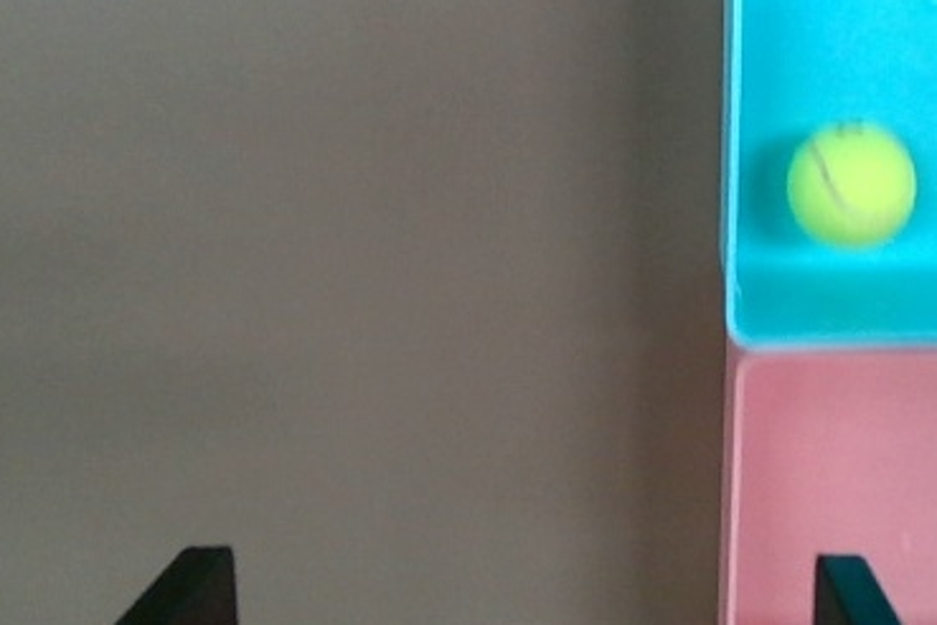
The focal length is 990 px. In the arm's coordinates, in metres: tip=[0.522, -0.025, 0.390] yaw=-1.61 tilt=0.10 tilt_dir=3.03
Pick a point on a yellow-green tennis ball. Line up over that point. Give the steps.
Yellow-green tennis ball: pixel (854, 186)
Going straight down, the gripper lands at: (576, 176)
Offset right in the picture: about 0.139 m
Offset up in the picture: about 0.004 m
Picture right, in the arm's axes = (cos(yaw), sin(yaw)) = (cos(-1.61), sin(-1.61)) = (-0.039, -0.999)
Picture up, in the arm's axes = (-sin(yaw), cos(yaw)) = (0.999, -0.039)
Move = offset right * picture right + offset up * picture up = 0.139 * (-0.039, -0.999) + 0.004 * (0.999, -0.039) = (-0.001, -0.139) m
New position = tip + move = (0.522, -0.025) + (-0.001, -0.139) = (0.521, -0.164) m
Distance to move = sqrt((-0.001)^2 + (-0.139)^2) = 0.139 m
Lined up before moving (within 0.02 m)? 0.139 >= 0.02, so no
